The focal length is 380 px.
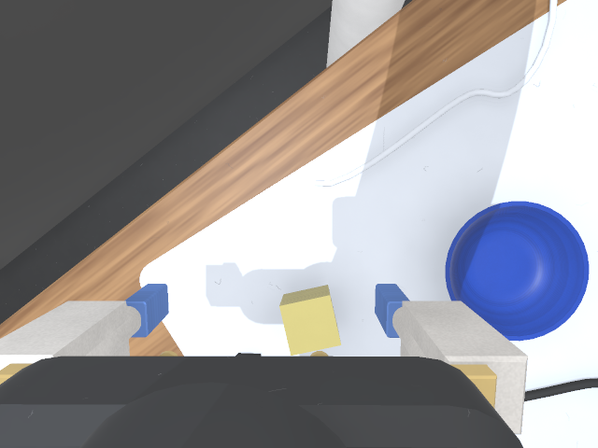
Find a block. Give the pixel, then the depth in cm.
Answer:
(309, 320), 24.1 cm

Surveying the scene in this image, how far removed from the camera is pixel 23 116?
2.029ft

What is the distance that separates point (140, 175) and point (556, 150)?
3.337ft

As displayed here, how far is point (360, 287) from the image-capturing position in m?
0.271

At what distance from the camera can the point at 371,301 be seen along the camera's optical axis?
27.1cm

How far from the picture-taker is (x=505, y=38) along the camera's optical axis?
0.860 ft

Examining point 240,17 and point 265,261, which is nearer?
point 265,261

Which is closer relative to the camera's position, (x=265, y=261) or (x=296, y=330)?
(x=296, y=330)

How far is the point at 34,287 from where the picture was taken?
109.3 centimetres

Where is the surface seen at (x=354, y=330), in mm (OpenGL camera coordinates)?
(40, -76, -273)

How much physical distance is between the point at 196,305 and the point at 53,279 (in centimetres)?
102.9

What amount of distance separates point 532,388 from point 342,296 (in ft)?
0.485

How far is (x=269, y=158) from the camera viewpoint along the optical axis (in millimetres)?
272

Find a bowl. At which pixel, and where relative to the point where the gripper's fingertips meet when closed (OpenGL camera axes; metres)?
[519,269], offset (0.162, 0.001, -0.098)

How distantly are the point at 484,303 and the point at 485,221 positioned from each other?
5.7 cm

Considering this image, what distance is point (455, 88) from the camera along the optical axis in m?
0.263

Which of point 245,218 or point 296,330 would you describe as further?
point 245,218

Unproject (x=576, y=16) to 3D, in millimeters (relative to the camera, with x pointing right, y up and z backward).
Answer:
(186, 139, -258)

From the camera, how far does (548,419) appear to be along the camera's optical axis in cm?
27.0
